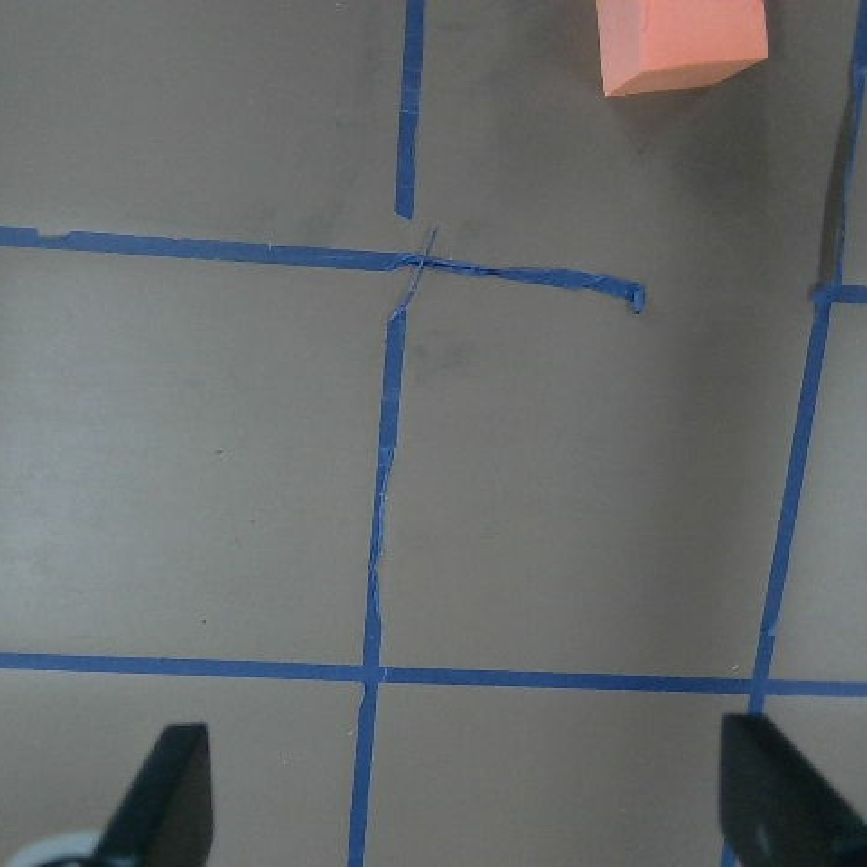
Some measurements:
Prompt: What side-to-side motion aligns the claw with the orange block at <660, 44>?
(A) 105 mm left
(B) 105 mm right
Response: B

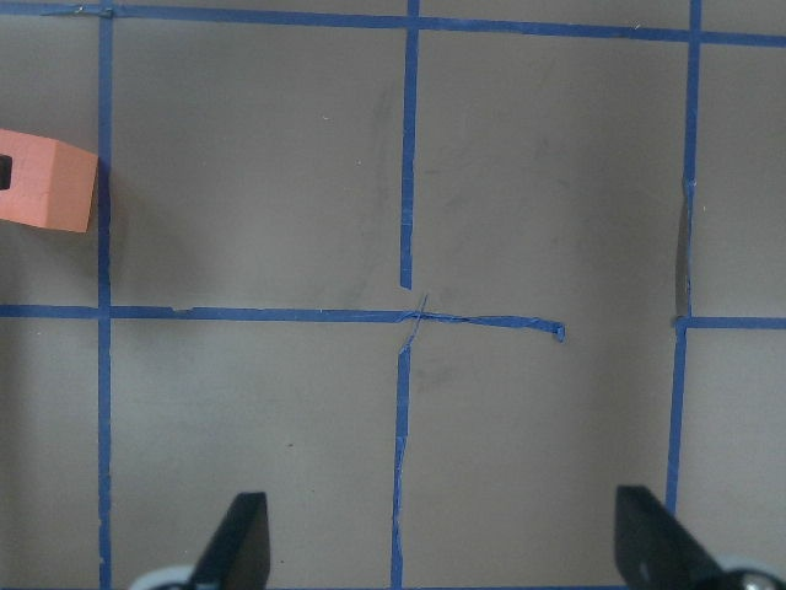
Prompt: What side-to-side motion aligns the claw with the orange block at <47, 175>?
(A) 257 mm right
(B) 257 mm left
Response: B

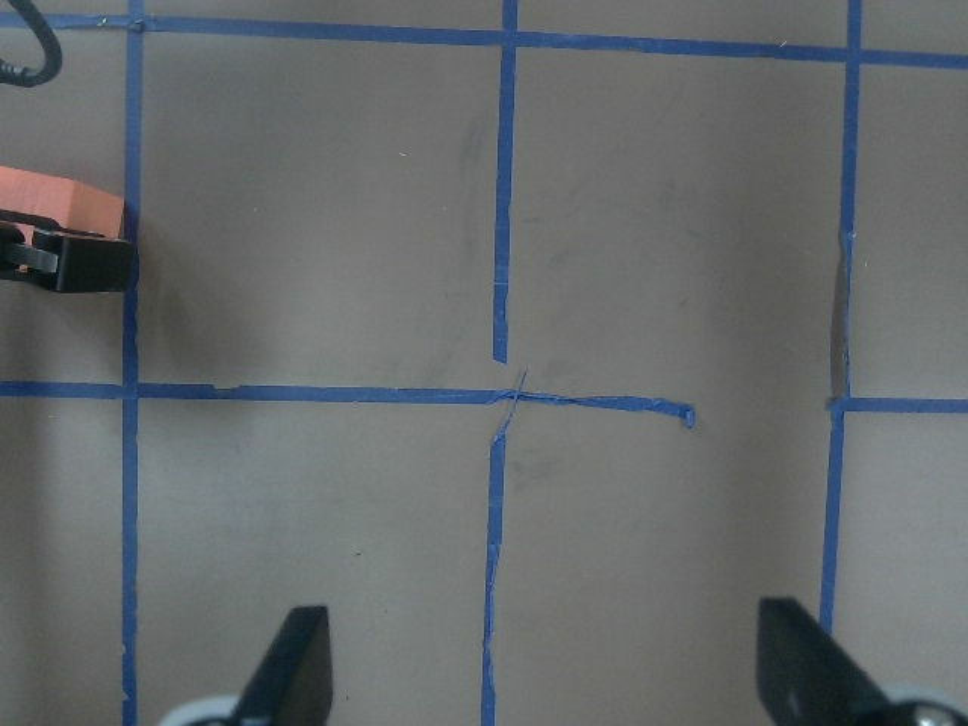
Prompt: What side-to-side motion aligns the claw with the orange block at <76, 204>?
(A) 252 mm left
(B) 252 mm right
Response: A

